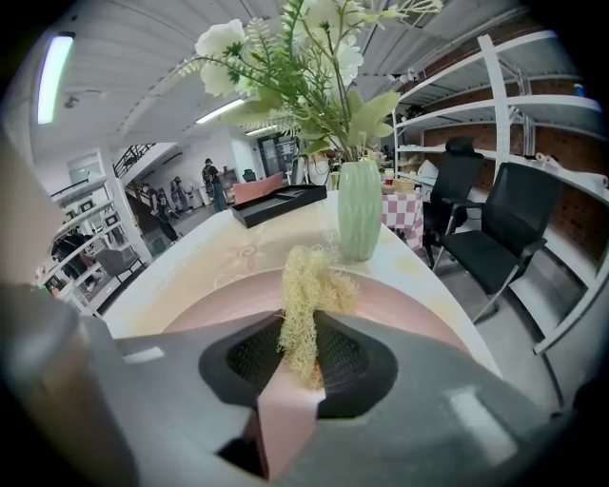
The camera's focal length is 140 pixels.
which is nearer, the plate @ x=414, y=309 or point x=225, y=144
A: the plate @ x=414, y=309
B: point x=225, y=144
A
the camera and point x=398, y=256 more than 12 cm apart?
A: No
B: Yes
B
Compute the depth of point x=333, y=182 in camera coordinates.
A: 168.9 cm
B: 354.1 cm
A
Along the viewing direction, how far away is the sponge @ x=310, y=284?
A: 5.8 cm
B: 3.2 cm
C: 10.5 cm
C
What's the depth to point x=188, y=172?
A: 101.7 cm
B: 237.9 cm
C: 363.9 cm
D: 155.5 cm
C
What's the distance to point x=335, y=360 from the camera position?
A: 7.4 cm
B: 11.2 cm
A
Report the depth value at point x=223, y=235.
A: 51.6 cm
B: 36.6 cm
C: 25.9 cm
B
